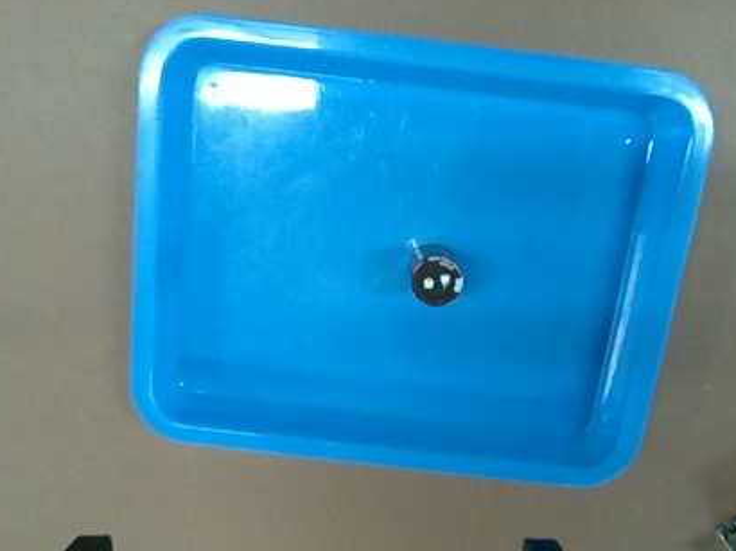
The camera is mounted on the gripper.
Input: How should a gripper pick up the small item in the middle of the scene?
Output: Close gently around its sides from above, without pressing on the two metal contacts on top.
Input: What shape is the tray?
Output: A rectangle with rounded corners
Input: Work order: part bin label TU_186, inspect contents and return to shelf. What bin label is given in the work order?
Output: TU_186
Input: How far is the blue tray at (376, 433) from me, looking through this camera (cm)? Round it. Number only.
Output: 46
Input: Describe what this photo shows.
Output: A shiny blue plastic tray sits on a plain brown surface, seen from above. A small dark cylindrical part with two pale metal contacts on its end stands inside it, and the rest of the tray is empty. Dark tips show at the bottom edge of the picture.
